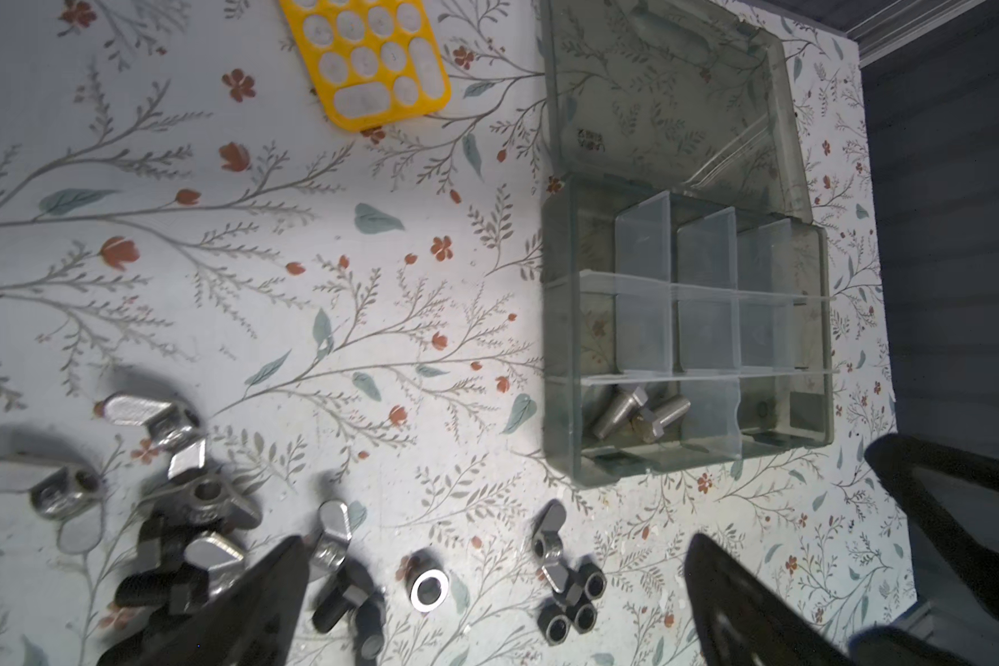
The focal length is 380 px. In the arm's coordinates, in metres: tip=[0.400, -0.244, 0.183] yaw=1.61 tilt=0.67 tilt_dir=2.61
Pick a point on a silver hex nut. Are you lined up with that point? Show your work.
Silver hex nut: pixel (428, 588)
Where the gripper would land, going straight down: (389, 446)
Offset right in the image: about 0.026 m
Offset up in the image: about -0.085 m
Image right, in the arm's axes = (cos(yaw), sin(yaw)) = (cos(1.61), sin(1.61)) = (-0.039, 0.999)
Image up, in the arm's axes = (-sin(yaw), cos(yaw)) = (-0.999, -0.039)
Move = offset right * image right + offset up * image up = 0.026 * (-0.039, 0.999) + (-0.085) * (-0.999, -0.039) = (0.084, 0.029) m
New position = tip + move = (0.400, -0.244) + (0.084, 0.029) = (0.484, -0.215) m
Length of the move = sqrt(0.084^2 + 0.029^2) = 0.089 m
Lined up (within 0.02 m)? 0.089 >= 0.02, so no
